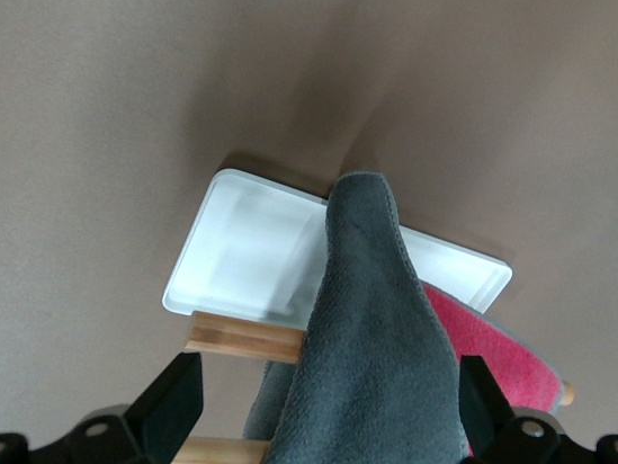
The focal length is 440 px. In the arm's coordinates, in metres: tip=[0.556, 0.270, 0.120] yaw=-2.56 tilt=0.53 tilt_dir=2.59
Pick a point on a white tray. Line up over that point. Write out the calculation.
White tray: pixel (261, 257)
Where the gripper would land: (293, 195)
Offset right in the picture ≈ -0.024 m
Offset up in the picture ≈ -0.043 m
Picture right, in the arm's axes = (cos(yaw), sin(yaw)) = (cos(-2.56), sin(-2.56)) = (-0.836, -0.549)
Picture up, in the arm's axes = (-sin(yaw), cos(yaw)) = (0.549, -0.836)
Move = offset right × picture right + offset up × picture up = -0.024 × (-0.836, -0.549) + (-0.043) × (0.549, -0.836) = (-0.004, 0.049) m
New position = tip + move = (0.556, 0.270) + (-0.004, 0.049) = (0.552, 0.319) m
Distance to move = √((-0.004)² + 0.049²) = 0.049 m
Lined up already (within 0.02 m)? 0.049 ≥ 0.02, so no
